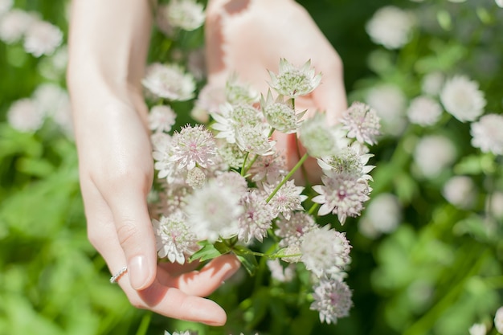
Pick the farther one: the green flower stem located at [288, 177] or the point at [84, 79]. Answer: point at [84, 79]
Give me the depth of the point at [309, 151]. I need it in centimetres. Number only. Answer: 40.3
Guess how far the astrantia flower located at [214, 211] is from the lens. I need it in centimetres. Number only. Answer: 37.8
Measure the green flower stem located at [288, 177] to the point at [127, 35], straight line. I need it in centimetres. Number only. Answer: 22.6
